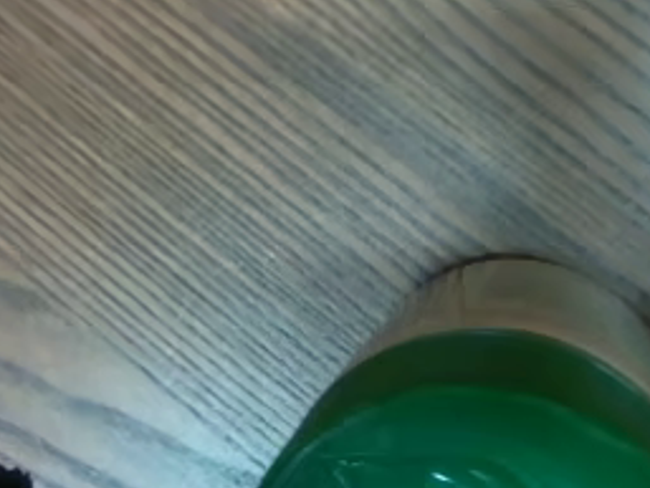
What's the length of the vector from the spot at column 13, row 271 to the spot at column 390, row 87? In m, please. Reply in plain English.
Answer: That's roughly 0.108 m.
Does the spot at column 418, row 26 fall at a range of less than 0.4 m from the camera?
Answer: Yes
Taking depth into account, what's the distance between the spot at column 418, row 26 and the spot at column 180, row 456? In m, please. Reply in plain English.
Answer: Roughly 0.120 m in a straight line.
